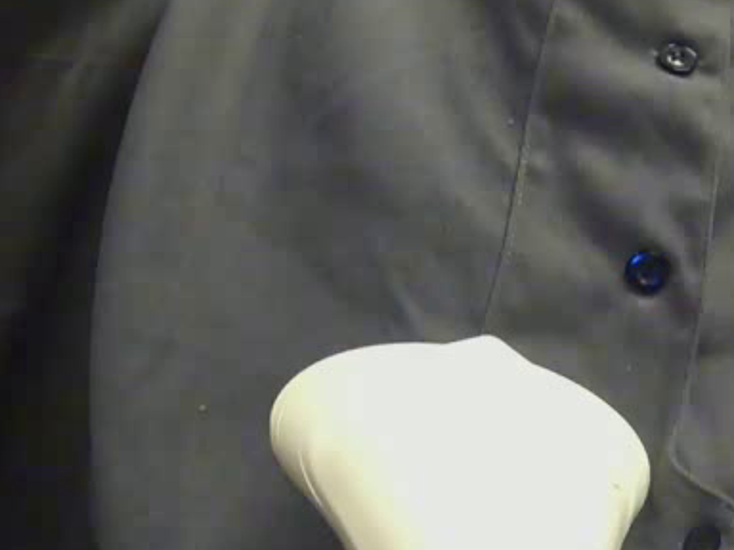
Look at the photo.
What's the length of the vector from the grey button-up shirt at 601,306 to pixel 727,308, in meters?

0.045 meters

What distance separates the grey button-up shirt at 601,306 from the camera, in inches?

7.9 inches

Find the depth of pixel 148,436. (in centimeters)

20.5 centimeters

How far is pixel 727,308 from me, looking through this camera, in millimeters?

189 millimeters

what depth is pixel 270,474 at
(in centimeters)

20.2 centimeters

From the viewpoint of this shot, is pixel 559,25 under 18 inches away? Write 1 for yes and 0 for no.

1

